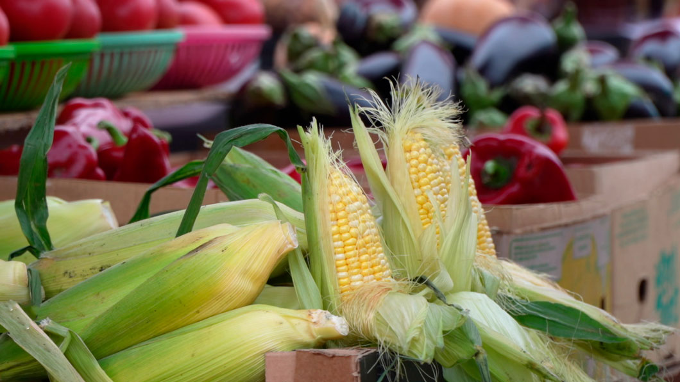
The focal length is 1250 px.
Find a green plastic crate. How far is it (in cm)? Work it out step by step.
Location: (129, 63)
Endpoints: (74, 93), (183, 34)
Apparent size = sqrt((183 - 74)**2 + (93 - 34)**2) = 124 px
Real size ~ 14.6 cm
Distance from the camera = focal length * real size / apparent size = 1250 * 14.6 / 124 = 147.2 cm
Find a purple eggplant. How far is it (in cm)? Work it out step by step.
Location: (323, 97)
Endpoints: (281, 77), (367, 106)
Apparent size = sqrt((367 - 281)**2 + (106 - 77)**2) = 91 px
Real size ~ 11.7 cm
Distance from the camera = focal length * real size / apparent size = 1250 * 11.7 / 91 = 160.7 cm
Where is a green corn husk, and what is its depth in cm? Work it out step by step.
Location: (144, 238)
Endpoints: (31, 267), (301, 214)
Apparent size = sqrt((301 - 31)**2 + (267 - 214)**2) = 275 px
Real size ~ 20.2 cm
Distance from the camera = focal length * real size / apparent size = 1250 * 20.2 / 275 = 91.8 cm
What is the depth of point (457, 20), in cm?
210.5
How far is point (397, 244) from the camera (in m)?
0.921
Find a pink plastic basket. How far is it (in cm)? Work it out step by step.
Location: (213, 55)
Endpoints: (154, 86), (269, 29)
Apparent size = sqrt((269 - 154)**2 + (86 - 29)**2) = 128 px
Real size ~ 17.1 cm
Distance from the camera = focal length * real size / apparent size = 1250 * 17.1 / 128 = 167.0 cm
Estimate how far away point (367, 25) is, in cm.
197.1
